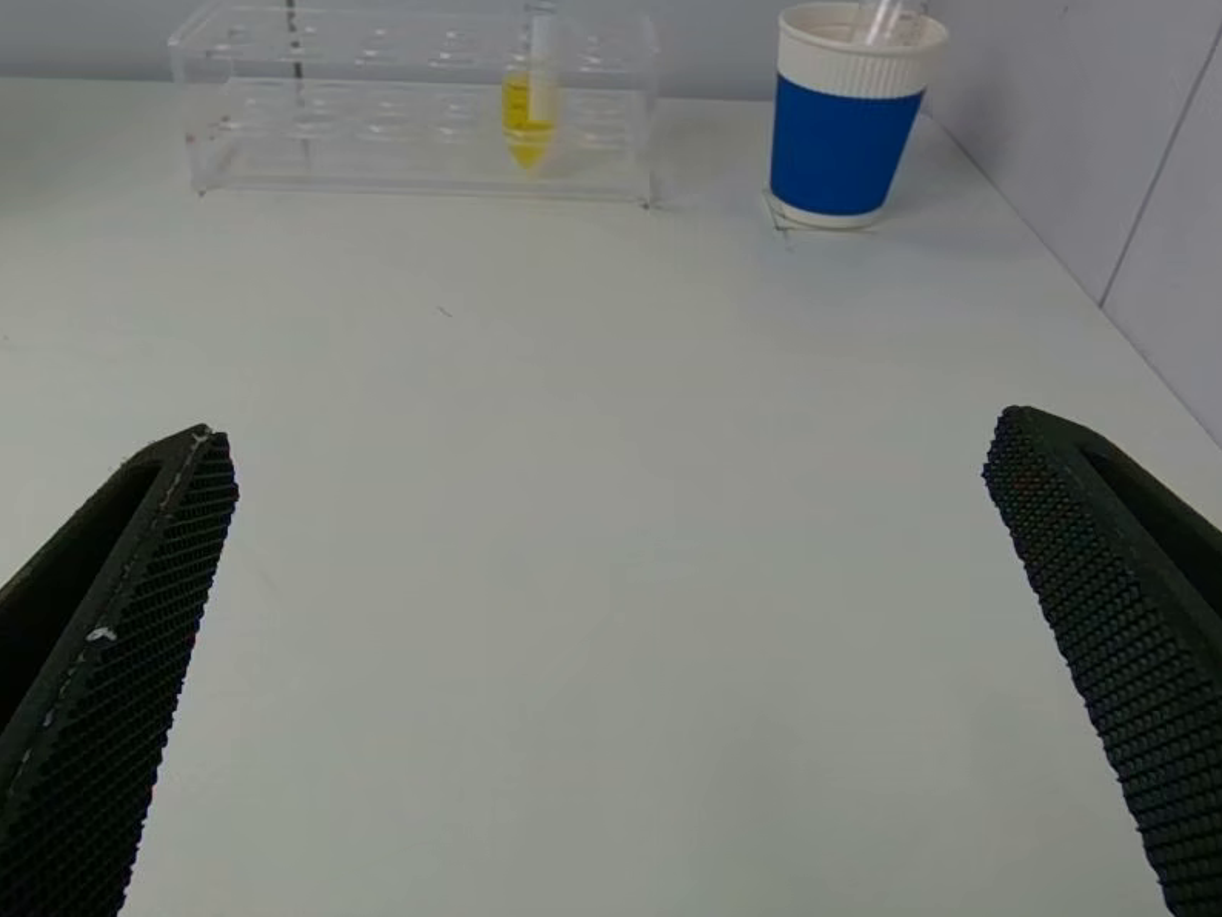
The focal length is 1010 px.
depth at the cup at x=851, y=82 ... 0.450 m
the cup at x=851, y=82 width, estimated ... 0.063 m
